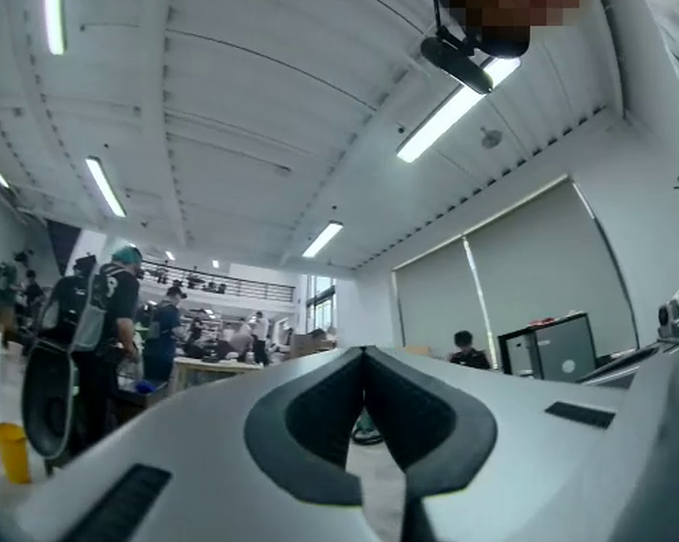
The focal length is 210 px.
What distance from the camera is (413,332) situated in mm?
3680

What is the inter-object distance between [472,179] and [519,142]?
75.1 cm

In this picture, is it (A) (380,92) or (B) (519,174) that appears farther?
(B) (519,174)

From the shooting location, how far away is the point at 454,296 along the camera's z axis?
2.998m

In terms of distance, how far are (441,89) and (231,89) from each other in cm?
175.5

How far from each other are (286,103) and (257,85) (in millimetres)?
279

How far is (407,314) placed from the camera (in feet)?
12.622

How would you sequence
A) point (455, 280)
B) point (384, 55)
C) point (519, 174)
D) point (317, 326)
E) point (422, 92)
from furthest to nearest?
point (317, 326)
point (455, 280)
point (519, 174)
point (422, 92)
point (384, 55)

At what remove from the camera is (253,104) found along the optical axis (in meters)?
1.382

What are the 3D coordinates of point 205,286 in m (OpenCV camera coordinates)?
(-3.614, 0.463, 5.186)

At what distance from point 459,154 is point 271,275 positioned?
5.136 m

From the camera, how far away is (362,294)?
481.8cm

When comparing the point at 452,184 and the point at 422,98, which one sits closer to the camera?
the point at 422,98

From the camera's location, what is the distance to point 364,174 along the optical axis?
7.208 feet

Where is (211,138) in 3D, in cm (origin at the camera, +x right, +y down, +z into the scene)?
(-132.2, -128.2, 166.8)

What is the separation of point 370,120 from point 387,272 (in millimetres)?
3039

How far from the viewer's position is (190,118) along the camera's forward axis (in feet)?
4.636

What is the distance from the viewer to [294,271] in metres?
4.450

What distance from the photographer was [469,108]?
103.2 centimetres

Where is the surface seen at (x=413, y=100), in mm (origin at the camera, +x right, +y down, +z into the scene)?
(602, -1439, 1332)

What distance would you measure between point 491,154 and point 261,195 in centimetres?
289.1

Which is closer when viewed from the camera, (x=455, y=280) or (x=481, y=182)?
(x=481, y=182)

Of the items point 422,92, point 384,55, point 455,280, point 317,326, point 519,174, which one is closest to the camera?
point 384,55
